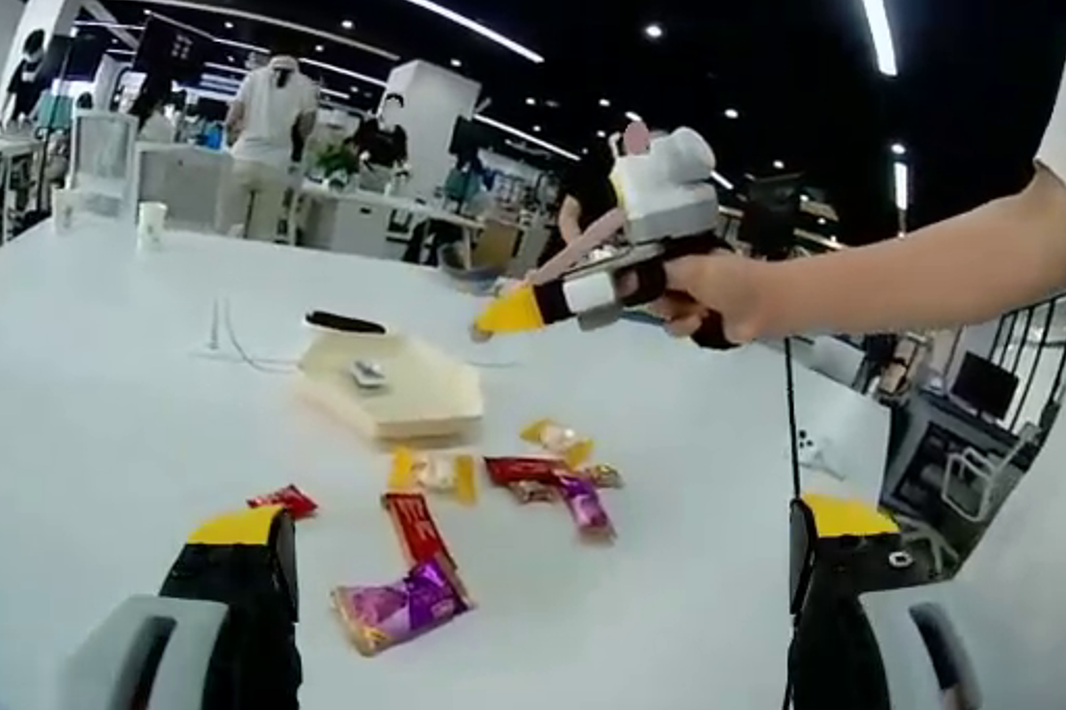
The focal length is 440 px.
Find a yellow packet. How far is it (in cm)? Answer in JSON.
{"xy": [545, 434], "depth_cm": 47.4}
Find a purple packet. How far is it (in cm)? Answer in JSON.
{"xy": [383, 617], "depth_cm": 18.6}
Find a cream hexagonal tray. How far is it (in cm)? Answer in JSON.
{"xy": [429, 399], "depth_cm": 47.8}
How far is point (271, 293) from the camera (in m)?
0.625
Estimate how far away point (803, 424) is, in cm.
79.9
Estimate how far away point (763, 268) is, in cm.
27.2
